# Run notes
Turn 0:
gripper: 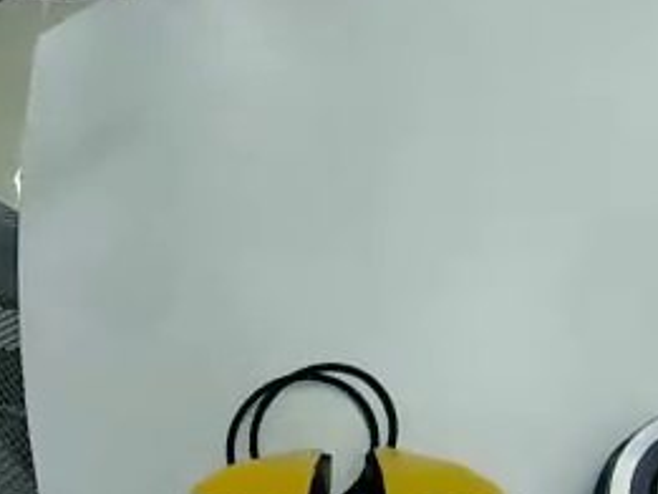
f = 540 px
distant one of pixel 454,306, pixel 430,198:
pixel 430,198
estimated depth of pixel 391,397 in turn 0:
145 mm
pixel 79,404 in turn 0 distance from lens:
170 mm
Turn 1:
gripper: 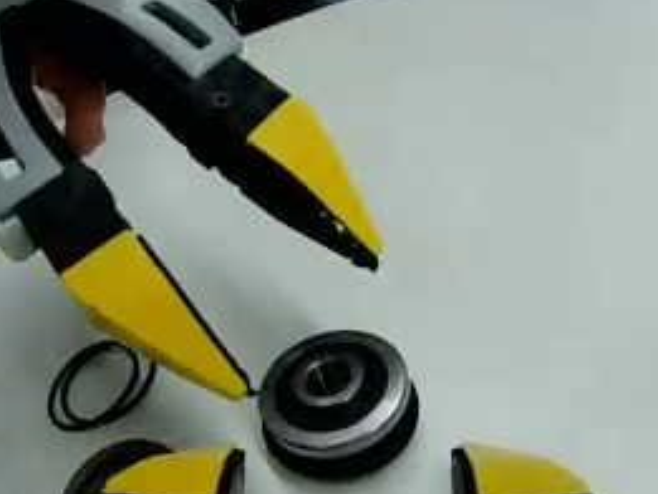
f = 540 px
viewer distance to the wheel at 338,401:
132 mm
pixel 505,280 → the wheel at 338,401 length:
81 mm
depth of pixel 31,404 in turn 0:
174 mm
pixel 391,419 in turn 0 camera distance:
141 mm
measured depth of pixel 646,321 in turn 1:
146 mm
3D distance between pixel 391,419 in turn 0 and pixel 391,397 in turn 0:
7 mm
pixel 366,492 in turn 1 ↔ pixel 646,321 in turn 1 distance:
99 mm
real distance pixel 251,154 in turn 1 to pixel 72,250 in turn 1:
52 mm
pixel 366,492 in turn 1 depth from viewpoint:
130 mm
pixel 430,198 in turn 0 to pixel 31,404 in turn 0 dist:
168 mm
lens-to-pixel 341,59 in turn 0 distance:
259 mm
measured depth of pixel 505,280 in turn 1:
180 mm
